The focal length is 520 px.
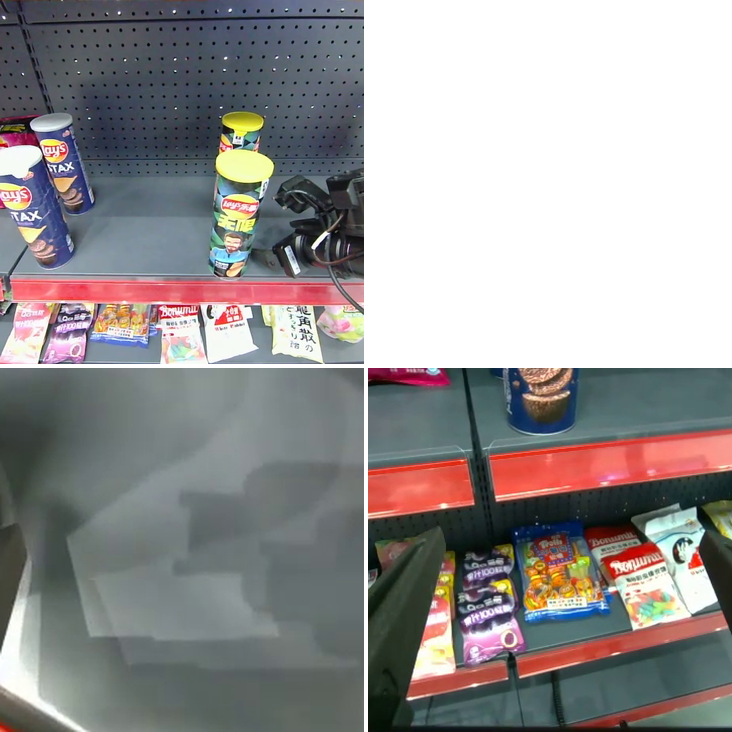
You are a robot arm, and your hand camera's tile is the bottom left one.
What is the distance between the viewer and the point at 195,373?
0.549 ft

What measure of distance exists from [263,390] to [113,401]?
0.05 metres

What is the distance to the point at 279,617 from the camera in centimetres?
15.4

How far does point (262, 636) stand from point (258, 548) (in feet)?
0.09

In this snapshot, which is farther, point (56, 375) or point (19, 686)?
point (56, 375)

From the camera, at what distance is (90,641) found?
143mm

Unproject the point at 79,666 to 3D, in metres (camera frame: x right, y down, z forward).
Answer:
(-0.028, 0.032, 0.141)

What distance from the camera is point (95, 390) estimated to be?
0.525 feet

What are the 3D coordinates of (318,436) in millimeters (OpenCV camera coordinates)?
(44, -37, 170)

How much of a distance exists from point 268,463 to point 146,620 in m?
0.06

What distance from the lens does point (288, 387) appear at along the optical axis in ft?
0.56

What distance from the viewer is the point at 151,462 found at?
6.22 inches

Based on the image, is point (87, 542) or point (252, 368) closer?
point (87, 542)

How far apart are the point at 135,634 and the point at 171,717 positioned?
0.03 meters

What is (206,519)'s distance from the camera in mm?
157

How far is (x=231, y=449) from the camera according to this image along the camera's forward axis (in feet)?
0.54

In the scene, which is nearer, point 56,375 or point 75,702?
point 75,702

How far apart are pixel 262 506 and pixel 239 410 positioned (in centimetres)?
3.2

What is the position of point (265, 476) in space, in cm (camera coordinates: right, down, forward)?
(2.6, -2.3, 16.4)

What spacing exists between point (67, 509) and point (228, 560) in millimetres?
49

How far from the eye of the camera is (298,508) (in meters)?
0.16
